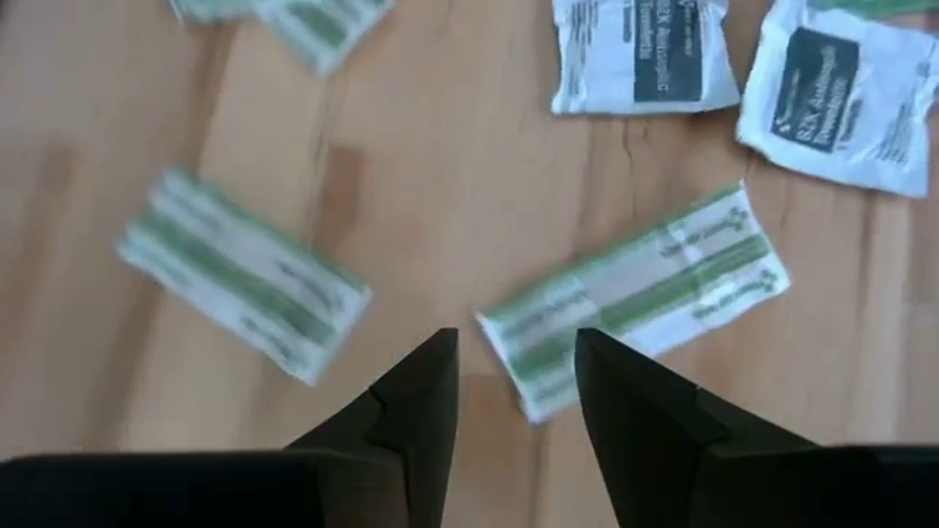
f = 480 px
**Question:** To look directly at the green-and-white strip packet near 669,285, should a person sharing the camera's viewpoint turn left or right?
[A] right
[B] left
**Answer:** A

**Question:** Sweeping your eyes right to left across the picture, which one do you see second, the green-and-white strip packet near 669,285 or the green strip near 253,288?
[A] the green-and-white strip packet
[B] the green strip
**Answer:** B

